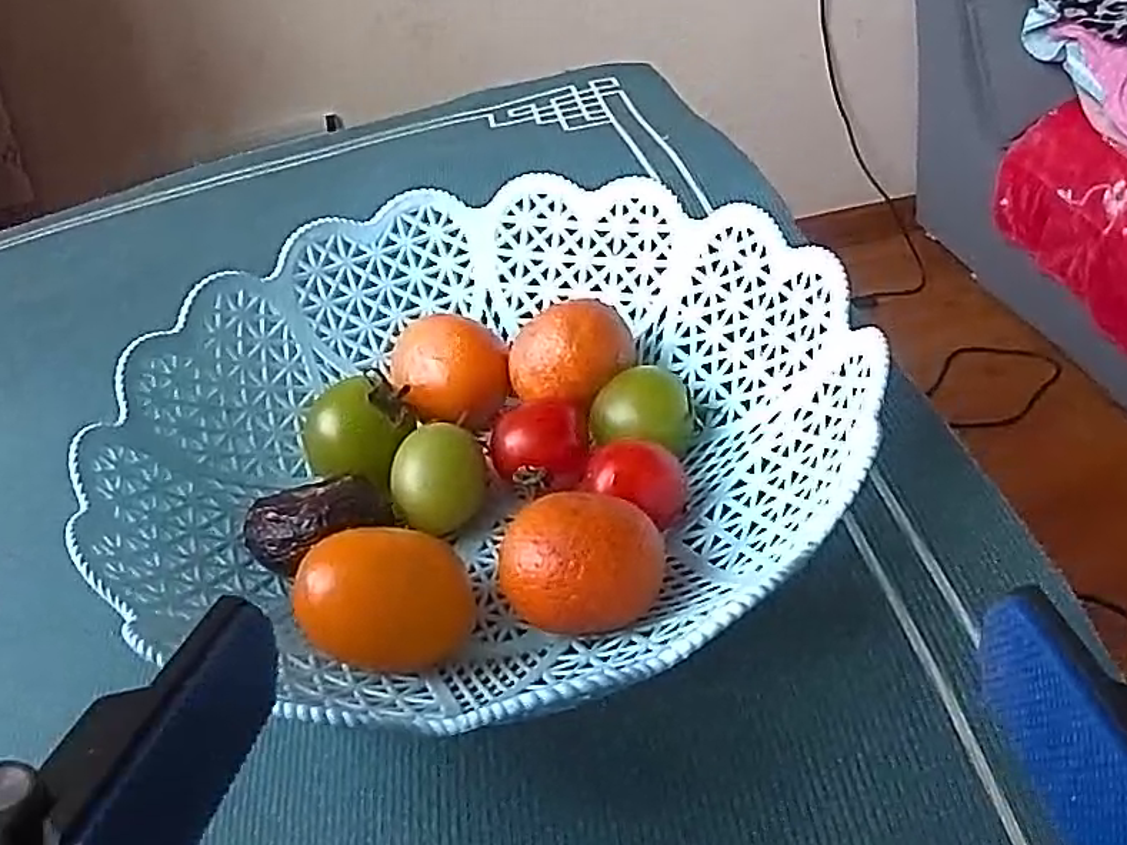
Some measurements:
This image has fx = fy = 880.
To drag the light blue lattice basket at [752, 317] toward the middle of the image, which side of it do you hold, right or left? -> left
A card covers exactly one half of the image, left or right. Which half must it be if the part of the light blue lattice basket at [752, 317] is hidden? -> right
